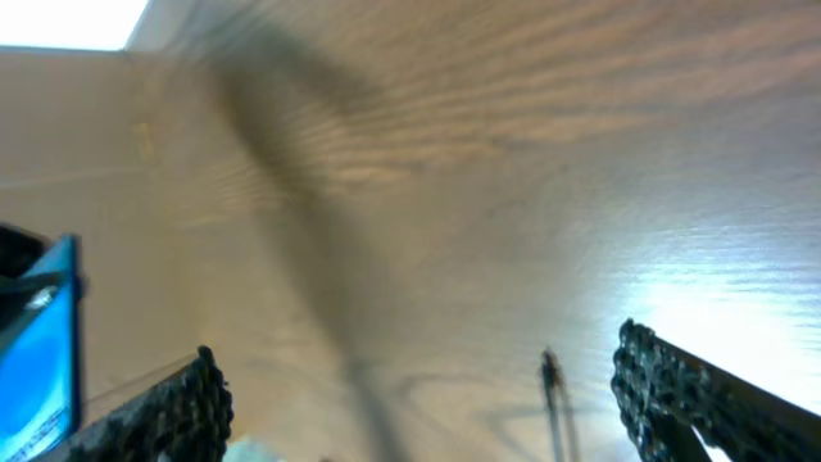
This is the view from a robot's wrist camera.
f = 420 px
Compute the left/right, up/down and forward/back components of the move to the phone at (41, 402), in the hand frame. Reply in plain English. In gripper coordinates, the offset from the fingertips to the phone at (41, 402) is 195 millimeters to the left, 104 millimeters down and 88 millimeters forward.
